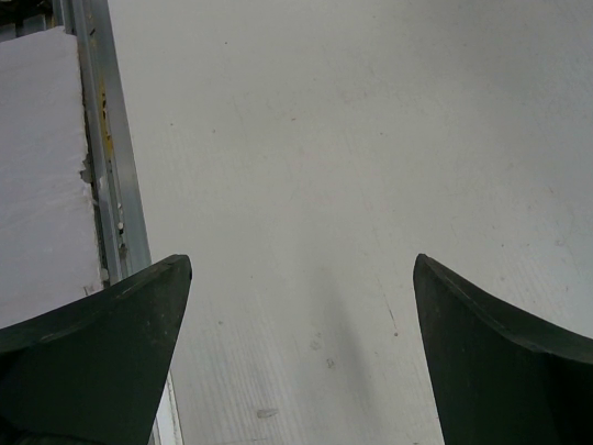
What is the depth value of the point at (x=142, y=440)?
about 4.5 inches

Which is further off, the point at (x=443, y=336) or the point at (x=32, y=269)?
the point at (x=32, y=269)

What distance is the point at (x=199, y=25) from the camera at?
about 15.5 inches

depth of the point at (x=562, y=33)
about 13.5 inches

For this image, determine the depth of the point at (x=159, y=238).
about 13.0 inches

